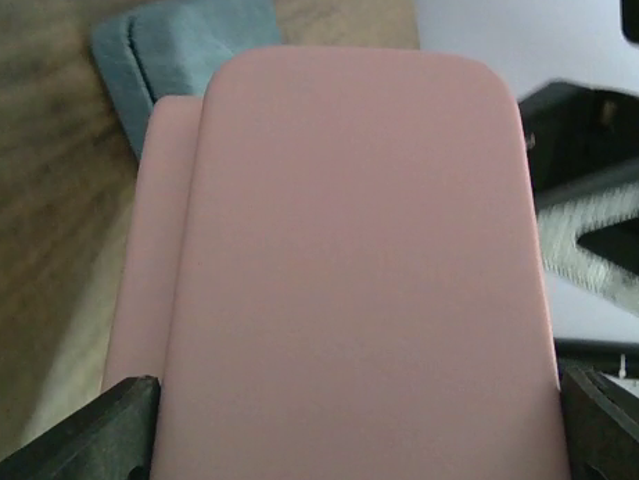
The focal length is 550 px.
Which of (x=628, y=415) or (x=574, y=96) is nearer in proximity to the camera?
(x=628, y=415)

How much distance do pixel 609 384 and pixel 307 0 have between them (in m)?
0.29

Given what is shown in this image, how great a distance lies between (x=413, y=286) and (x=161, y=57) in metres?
0.11

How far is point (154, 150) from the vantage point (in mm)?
122

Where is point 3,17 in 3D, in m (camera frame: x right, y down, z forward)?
(-0.087, -0.061, 0.151)

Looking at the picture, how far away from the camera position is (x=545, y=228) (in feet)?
0.47

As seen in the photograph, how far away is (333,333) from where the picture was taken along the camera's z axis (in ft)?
0.32

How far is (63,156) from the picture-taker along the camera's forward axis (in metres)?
0.17

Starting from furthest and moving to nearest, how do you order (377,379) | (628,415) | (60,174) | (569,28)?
(569,28)
(60,174)
(377,379)
(628,415)

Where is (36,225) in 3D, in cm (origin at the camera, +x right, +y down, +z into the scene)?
(-8.2, -0.4, 16.2)

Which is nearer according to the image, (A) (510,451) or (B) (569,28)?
(A) (510,451)

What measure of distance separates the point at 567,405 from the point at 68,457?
0.08 meters

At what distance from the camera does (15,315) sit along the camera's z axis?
15.8cm

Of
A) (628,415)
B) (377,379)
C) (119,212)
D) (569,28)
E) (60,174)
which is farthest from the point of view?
(569,28)

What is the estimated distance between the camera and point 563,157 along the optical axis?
21.2 cm

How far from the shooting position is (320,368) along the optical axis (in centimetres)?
9.4

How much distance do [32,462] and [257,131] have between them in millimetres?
68

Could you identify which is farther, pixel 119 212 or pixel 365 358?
pixel 119 212

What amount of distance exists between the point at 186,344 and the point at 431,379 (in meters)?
0.04

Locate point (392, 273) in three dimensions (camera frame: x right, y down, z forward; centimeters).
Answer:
(1.4, 0.6, 10.0)

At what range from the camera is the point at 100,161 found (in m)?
0.18

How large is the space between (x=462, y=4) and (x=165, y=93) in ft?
1.55

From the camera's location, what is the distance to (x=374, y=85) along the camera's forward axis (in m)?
0.12
